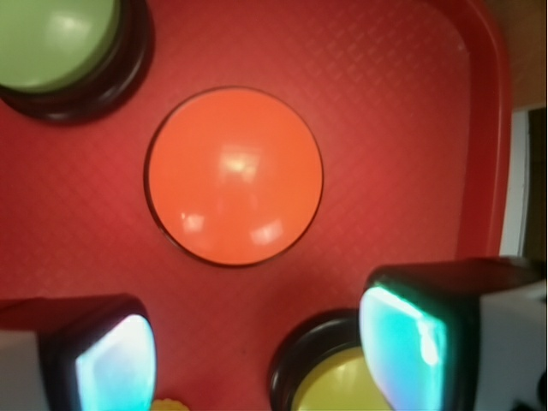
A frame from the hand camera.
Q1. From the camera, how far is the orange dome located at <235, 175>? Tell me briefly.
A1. Approximately 4.6 inches.

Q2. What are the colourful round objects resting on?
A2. They are resting on a red tray with a textured surface and a raised rim.

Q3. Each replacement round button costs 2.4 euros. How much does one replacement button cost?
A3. 2.4 euros

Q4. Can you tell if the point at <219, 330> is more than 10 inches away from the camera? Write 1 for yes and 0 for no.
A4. 0

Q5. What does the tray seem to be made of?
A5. Textured plastic

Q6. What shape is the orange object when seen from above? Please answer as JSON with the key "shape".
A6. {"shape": "circle"}

